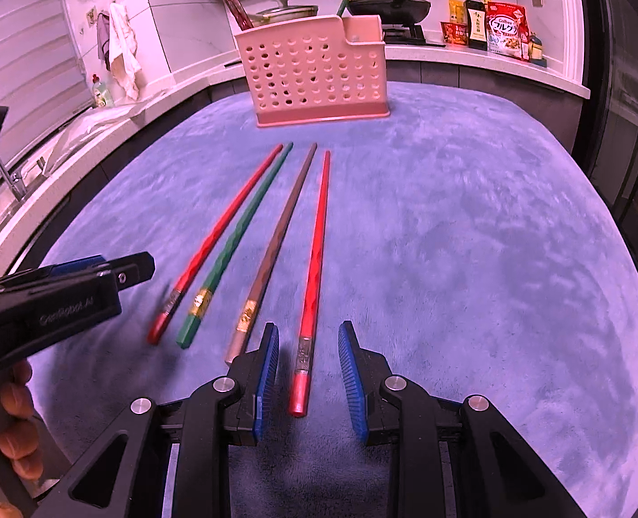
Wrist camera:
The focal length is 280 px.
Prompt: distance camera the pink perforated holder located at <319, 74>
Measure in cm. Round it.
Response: 29

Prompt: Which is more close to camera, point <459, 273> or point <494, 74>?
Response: point <459, 273>

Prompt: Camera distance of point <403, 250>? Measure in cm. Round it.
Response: 17

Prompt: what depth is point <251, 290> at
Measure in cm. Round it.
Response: 16

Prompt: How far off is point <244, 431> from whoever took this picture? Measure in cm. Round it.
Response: 6

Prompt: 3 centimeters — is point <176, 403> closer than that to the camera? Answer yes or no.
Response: No.

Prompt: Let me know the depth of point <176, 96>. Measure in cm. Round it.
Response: 61

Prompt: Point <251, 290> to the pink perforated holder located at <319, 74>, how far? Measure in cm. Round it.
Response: 28

